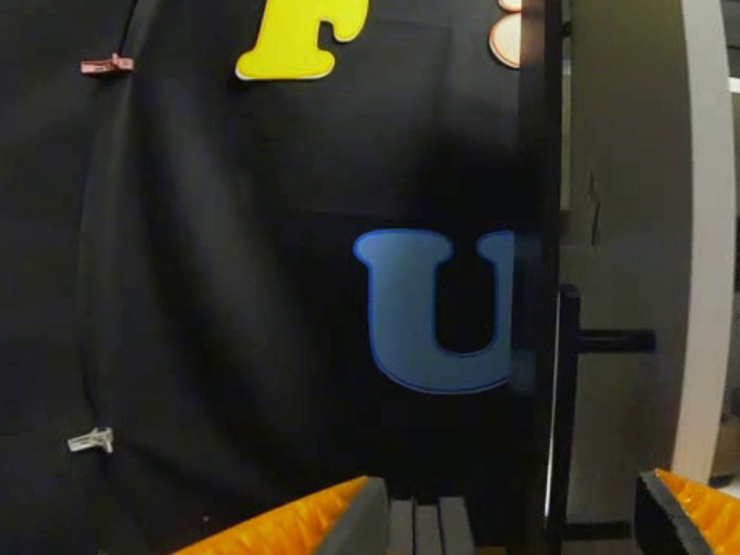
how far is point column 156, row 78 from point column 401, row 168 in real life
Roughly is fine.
Approx. 55 cm

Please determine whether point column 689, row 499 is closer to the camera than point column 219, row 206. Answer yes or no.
Yes

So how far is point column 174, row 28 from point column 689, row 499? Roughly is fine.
Approx. 112 cm

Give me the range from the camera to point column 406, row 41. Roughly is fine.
Approx. 77 cm

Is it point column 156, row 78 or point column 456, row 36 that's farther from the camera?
Point column 156, row 78

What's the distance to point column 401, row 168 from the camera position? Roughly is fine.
Approx. 80 cm

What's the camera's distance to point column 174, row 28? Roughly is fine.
Approx. 89 cm

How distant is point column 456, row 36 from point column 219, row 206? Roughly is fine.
Approx. 52 cm

